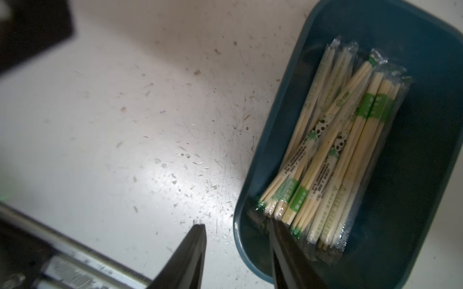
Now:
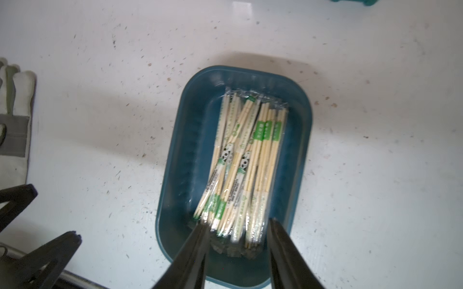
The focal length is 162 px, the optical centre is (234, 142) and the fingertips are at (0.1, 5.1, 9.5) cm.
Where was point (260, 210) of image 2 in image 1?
[346, 206]
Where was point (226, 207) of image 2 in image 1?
[308, 197]
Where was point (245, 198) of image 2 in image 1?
[335, 188]
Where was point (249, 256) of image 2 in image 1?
[328, 261]
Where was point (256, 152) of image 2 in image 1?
[358, 133]
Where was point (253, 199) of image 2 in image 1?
[341, 190]
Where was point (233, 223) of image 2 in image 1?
[313, 219]
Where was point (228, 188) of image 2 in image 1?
[313, 174]
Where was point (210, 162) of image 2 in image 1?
[292, 134]
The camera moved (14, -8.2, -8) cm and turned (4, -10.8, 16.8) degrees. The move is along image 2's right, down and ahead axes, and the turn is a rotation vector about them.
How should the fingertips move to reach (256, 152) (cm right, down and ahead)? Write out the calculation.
Same point in image 1: (358, 133)
Lens distortion: small
Without the rotation = (358, 133) rotated by (-4, 10.8, -16.8) degrees = (405, 97)
Disparity in x = 405 − 256 = 149 px
Pixels from centre = 405 − 234 = 171 px
Depth = (focal length × move right − pixels from centre × move ahead) / disparity = (162 × 14 − 171 × (-8)) / 149 = (2268 − (-1368)) / 149 = 3636 / 149 = 24.4 cm
Right of the camera = (x − centre x) × depth / focal length = (256 − 234) × 24.4 / 162 = 3.3 cm
Down from the camera = (y − centre y) × depth / focal length = (152 − 142) × 24.4 / 162 = 1.5 cm
Offset = (right, down, depth) − fingertips = (3.3, 1.5, 24.4) − (0.1, 5.1, 9.5) = (3.2, -3.6, 14.9) cm
Between the fingers? no
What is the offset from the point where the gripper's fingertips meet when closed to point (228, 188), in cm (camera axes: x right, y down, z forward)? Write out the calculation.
Same point in image 1: (313, 174)
Lens distortion: small
Without the rotation = (313, 174) rotated by (-4, 10.8, -16.8) degrees = (365, 158)
Disparity in x = 365 − 228 = 137 px
Pixels from centre = 365 − 234 = 131 px
Depth = (focal length × move right − pixels from centre × move ahead) / disparity = (162 × 14 − 131 × (-8)) / 137 = (2268 − (-1048)) / 137 = 3316 / 137 = 24.2 cm
Right of the camera ≈ -0.9 cm
Down from the camera ≈ 6.5 cm
Offset = (right, down, depth) − fingertips = (-0.9, 6.5, 24.2) − (0.1, 5.1, 9.5) = (-1.0, 1.4, 14.7) cm
Between the fingers? no
